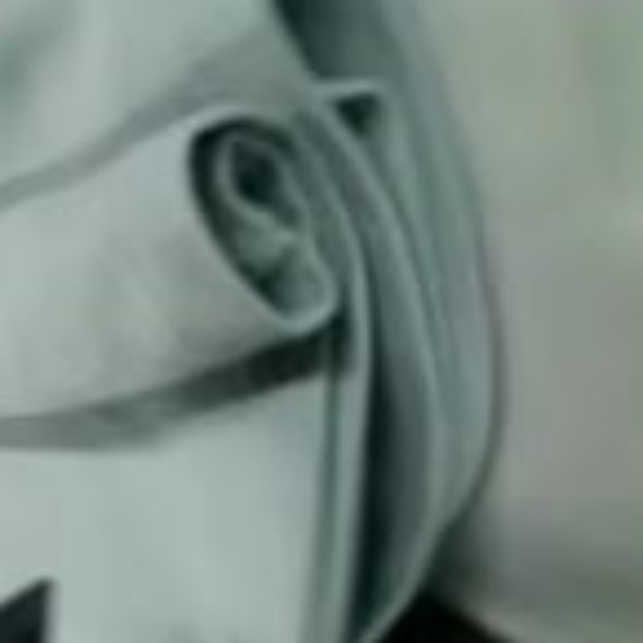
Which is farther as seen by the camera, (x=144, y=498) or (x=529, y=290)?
(x=144, y=498)

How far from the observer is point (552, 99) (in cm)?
14.4

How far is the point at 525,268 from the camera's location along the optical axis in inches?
5.93

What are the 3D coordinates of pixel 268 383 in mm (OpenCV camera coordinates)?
(-10, 11, 182)

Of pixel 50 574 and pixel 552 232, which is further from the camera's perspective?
pixel 50 574

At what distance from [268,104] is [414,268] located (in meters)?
0.04

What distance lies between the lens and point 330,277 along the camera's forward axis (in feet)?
0.54

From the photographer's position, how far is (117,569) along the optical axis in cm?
21.4

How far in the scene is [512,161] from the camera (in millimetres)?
148

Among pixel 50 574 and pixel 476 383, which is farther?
pixel 50 574

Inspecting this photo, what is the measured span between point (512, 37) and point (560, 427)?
0.06 meters

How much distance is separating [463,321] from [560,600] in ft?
0.16

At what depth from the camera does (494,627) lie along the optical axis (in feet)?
0.58

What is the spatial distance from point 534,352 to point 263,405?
0.05 m

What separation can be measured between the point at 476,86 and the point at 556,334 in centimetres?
3.7

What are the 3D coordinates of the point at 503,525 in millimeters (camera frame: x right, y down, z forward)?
(29, 33, 166)

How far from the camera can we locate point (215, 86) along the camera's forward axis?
0.17 meters

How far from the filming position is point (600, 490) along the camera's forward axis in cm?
15.4

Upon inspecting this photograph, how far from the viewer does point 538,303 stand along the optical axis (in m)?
0.15

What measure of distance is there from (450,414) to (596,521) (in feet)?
0.09

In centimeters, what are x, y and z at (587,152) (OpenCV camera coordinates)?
(3.5, -2.2, 14.4)
